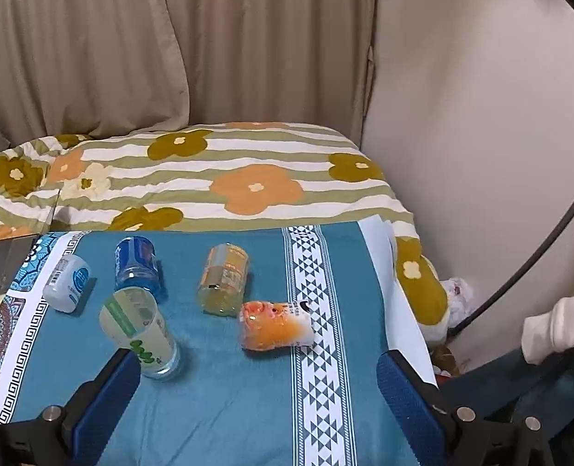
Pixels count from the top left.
Input: Depth reading at point (231, 271)? (Unit: metres)
Output: 0.342m.
Input: Determine the distance from point (120, 328) to point (35, 170). (Unit: metres)
Output: 1.295m.
Input: Depth-wise, which is further back, point (314, 135) or point (75, 189)?
Output: Point (314, 135).
Input: Work out how far point (120, 328) is from the camera's viewpoint. (Unit: metres)
Output: 0.239m.
Input: I'm trying to tell which is farther from the camera, point (367, 134) or point (489, 339).
Output: Point (367, 134).
